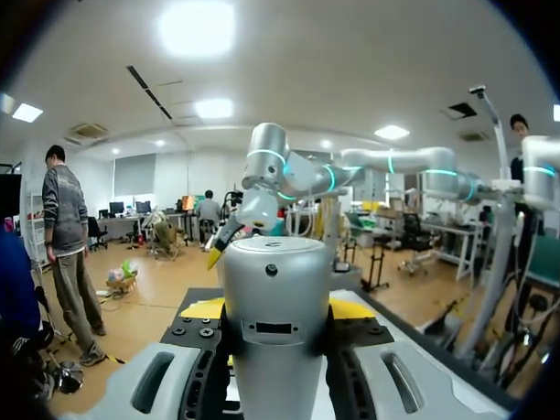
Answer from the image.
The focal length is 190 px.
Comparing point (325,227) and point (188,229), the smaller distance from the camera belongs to point (325,227).
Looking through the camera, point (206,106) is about 271 centimeters away.
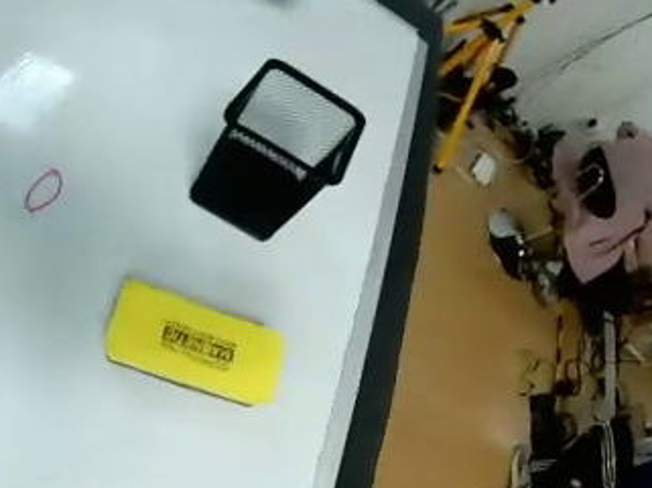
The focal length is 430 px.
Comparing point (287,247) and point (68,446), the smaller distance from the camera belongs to point (68,446).
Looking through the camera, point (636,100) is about 211 centimeters away.
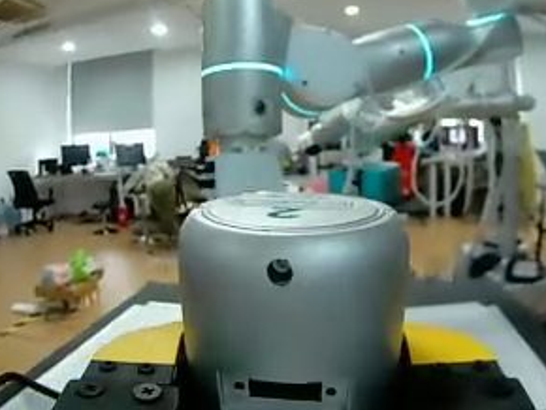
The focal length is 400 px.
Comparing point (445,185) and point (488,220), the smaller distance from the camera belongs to point (488,220).
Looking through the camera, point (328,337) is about 7 centimeters away.
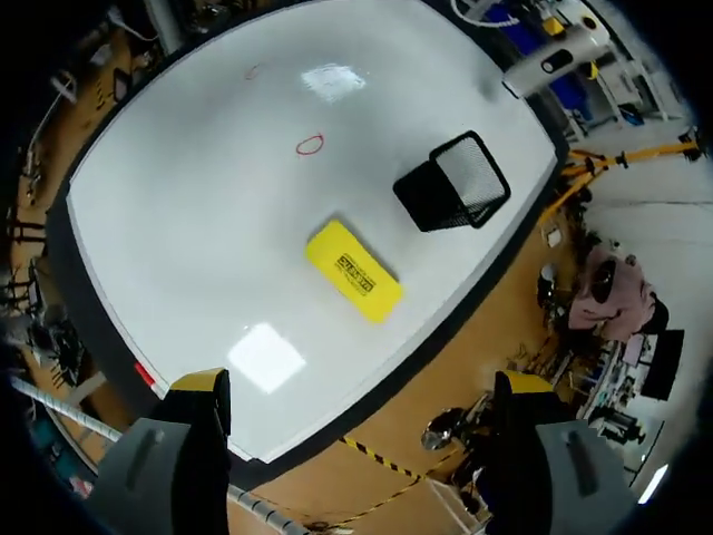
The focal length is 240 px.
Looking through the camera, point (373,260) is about 24 centimeters away.
